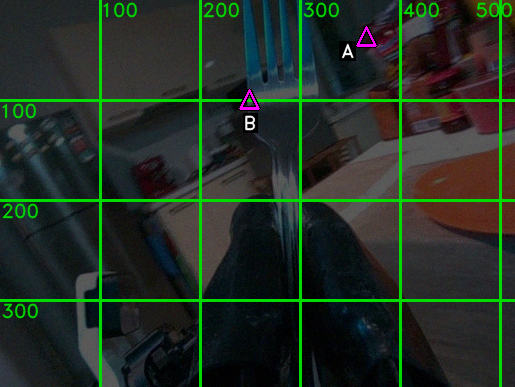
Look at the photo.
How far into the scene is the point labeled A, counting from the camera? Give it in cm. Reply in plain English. I'd say 74.2 centimetres.
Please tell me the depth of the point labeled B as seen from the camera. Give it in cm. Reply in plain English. The camera is 11.2 centimetres from the point labeled B.
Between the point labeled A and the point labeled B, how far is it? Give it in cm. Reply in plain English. I get 74.3 centimetres.
